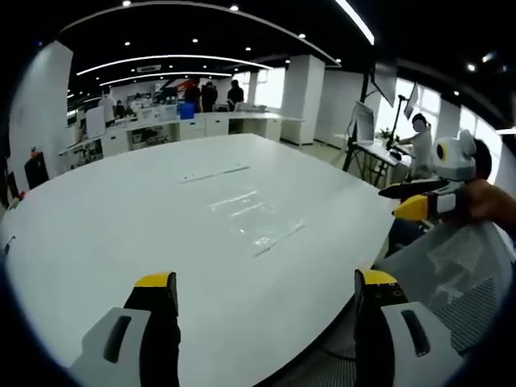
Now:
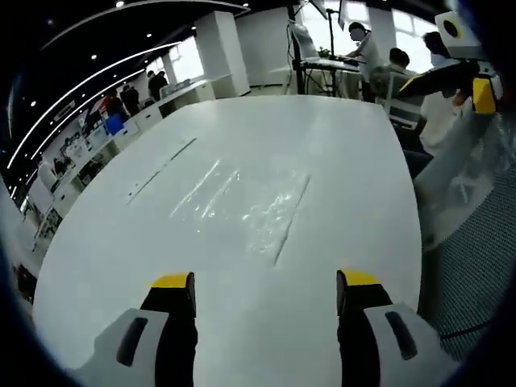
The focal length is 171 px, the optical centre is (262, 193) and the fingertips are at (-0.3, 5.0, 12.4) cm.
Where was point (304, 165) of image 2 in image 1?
[307, 220]
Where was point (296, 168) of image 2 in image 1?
[302, 219]
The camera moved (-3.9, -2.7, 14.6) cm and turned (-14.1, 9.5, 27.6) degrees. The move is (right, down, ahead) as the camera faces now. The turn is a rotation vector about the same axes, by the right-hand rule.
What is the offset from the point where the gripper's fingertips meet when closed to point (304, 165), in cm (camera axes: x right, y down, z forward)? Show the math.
Same point in image 1: (307, 220)
Lens distortion: small
Without the rotation = (307, 220) rotated by (14.1, -9.5, -27.6) degrees = (276, 162)
Disparity in x = 276 − 304 = -28 px
Pixels from centre = 276 − 262 = 14 px
Depth = (focal length × move right − pixels from centre × move ahead) / disparity = (171 × (-3.9) − 14 × 14.6) / (-28) = (-666.9 − 204.4) / (-28) = -871.3 / (-28) = 31.1 cm
Right of the camera ≈ 7.9 cm
Down from the camera ≈ -5.2 cm
Offset = (right, down, depth) − fingertips = (7.9, -5.2, 31.1) − (-0.3, 5.0, 12.4) = (8.2, -10.2, 18.7) cm
Would the fingertips close on that exact spot? no
